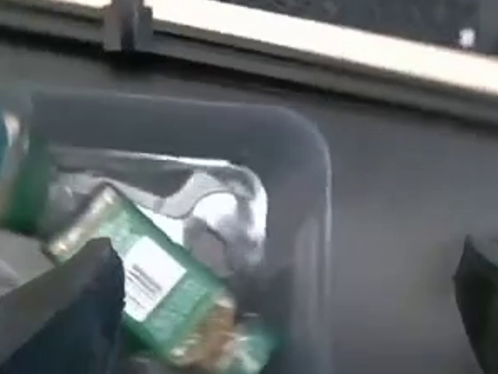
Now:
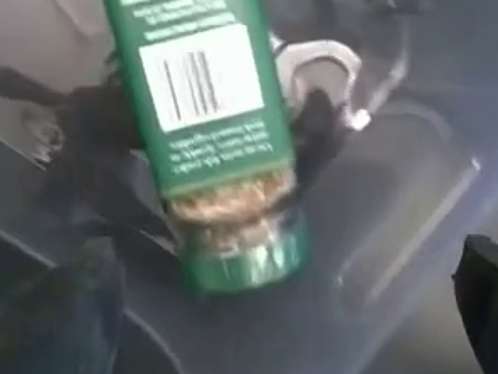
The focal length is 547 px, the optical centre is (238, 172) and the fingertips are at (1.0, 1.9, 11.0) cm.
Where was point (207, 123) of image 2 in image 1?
[162, 301]
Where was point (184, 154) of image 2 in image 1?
[161, 327]
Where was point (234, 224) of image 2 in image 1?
[215, 348]
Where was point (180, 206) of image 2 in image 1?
[180, 359]
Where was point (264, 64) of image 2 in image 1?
[170, 247]
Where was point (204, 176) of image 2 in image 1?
[180, 332]
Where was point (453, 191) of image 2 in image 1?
[312, 243]
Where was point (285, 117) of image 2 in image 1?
[202, 267]
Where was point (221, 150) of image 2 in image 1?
[179, 311]
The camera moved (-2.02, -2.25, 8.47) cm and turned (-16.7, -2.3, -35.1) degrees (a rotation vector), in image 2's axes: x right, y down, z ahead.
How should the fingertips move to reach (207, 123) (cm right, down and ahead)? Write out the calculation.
Same point in image 1: (162, 301)
Lens distortion: small
Corrected for the turn = (162, 301) rotated by (16.7, 2.3, 35.1) degrees = (172, 89)
Parallax in x = 172 - 207 = -35 px
Pixels from centre = 172 - 238 = -66 px
Depth = (focal length * move right - pixels from centre * move ahead) / parallax = (547 * (-2.02) - (-66) * 8.47) / (-35) = (-1104.94 - (-559.02)) / (-35) = -545.92 / (-35) = 15.6 cm
Right of the camera = (x - centre x) * depth / focal length = (207 - 238) * 15.6 / 547 = -0.9 cm
Down from the camera = (y - centre y) * depth / focal length = (123 - 172) * 15.6 / 547 = -1.4 cm
Offset = (right, down, depth) - fingertips = (-0.9, -1.4, 15.6) - (1.0, 1.9, 11.0) = (-1.9, -3.3, 4.6) cm
Between the fingers? no
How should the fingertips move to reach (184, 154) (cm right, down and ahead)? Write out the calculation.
Same point in image 1: (161, 327)
Lens distortion: small
Corrected for the turn = (161, 327) rotated by (16.7, 2.3, 35.1) degrees = (158, 110)
Parallax in y = 110 - 154 = -44 px
Pixels from centre = 110 - 172 = -62 px
Depth = (focal length * move down - pixels from centre * move ahead) / parallax = (547 * (-2.25) - (-62) * 8.47) / (-44) = (-1230.75 - (-525.14)) / (-44) = -705.61 / (-44) = 16.0 cm
Right of the camera = (x - centre x) * depth / focal length = (184 - 238) * 16.0 / 547 = -1.6 cm
Down from the camera = (y - centre y) * depth / focal length = (154 - 172) * 16.0 / 547 = -0.5 cm
Offset = (right, down, depth) - fingertips = (-1.6, -0.5, 16.0) - (1.0, 1.9, 11.0) = (-2.6, -2.4, 5.0) cm
Between the fingers? no
